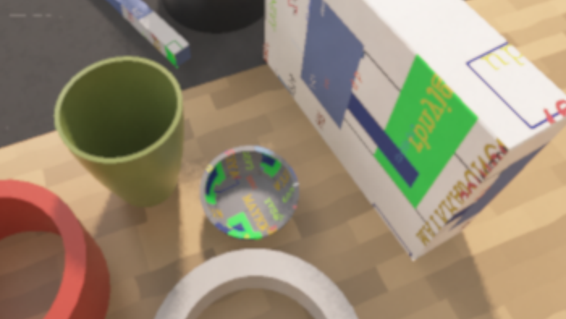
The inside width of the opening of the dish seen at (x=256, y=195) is 1.9 inches.
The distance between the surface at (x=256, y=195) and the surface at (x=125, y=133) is 3.3 inches.
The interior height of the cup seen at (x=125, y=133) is 2.9 inches.
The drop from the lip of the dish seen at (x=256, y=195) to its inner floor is 0.6 inches.
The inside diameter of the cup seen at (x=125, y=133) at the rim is 2.2 inches.
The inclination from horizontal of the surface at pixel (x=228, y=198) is 1 deg.
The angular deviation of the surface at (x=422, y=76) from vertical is 1 deg.
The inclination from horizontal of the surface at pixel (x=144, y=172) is 85 deg.
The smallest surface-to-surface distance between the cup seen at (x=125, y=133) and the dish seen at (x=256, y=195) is 0.5 inches.
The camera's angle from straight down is 28 deg.
